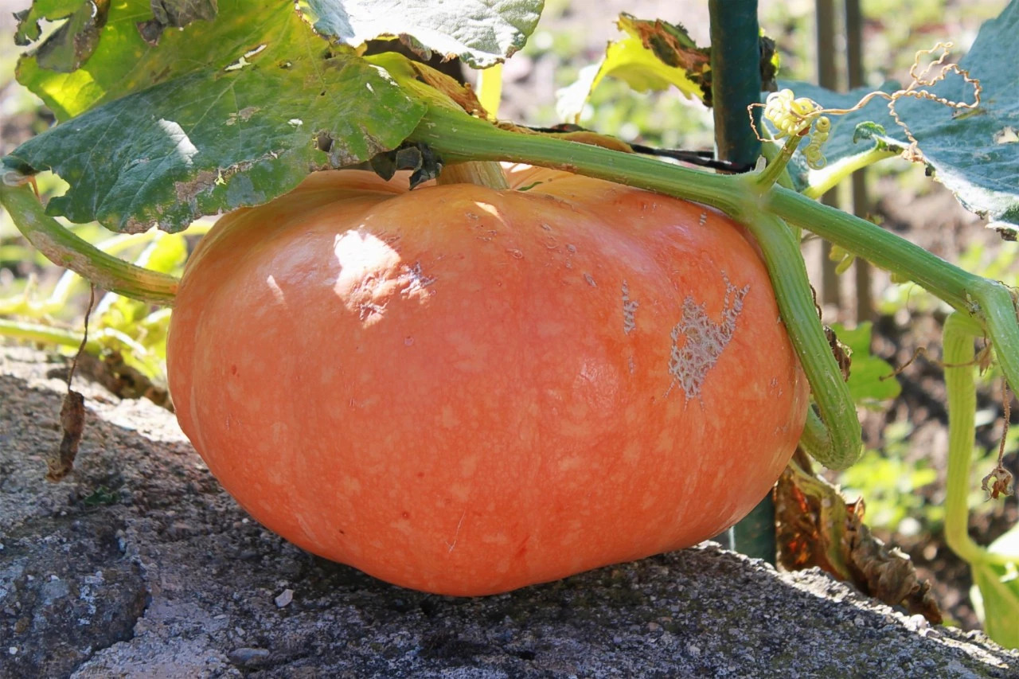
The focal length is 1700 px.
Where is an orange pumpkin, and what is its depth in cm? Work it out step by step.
Position in the image: (484, 376)
Opposite edges: (168, 356), (805, 392)
Apparent size = √((805 - 168)² + (392 - 356)²) = 638 px
True size ≈ 28.0 cm
Depth = focal length · true size / apparent size = 1700 · 28.0 / 638 = 74.6 cm
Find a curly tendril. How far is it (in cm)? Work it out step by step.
Position in the image: (814, 115)
Opposite edges: (755, 133), (978, 79)
Apparent size = √((978 - 755)² + (133 - 79)²) = 229 px
True size ≈ 10.2 cm
Depth = focal length · true size / apparent size = 1700 · 10.2 / 229 = 75.7 cm
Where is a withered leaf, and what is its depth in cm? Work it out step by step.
Position in the image: (841, 543)
Opposite edges: (777, 487), (939, 622)
Apparent size = √((939 - 777)² + (622 - 487)²) = 211 px
True size ≈ 11.4 cm
Depth = focal length · true size / apparent size = 1700 · 11.4 / 211 = 91.8 cm
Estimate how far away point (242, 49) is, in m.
0.800
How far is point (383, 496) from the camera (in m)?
0.735
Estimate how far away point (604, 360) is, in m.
0.730
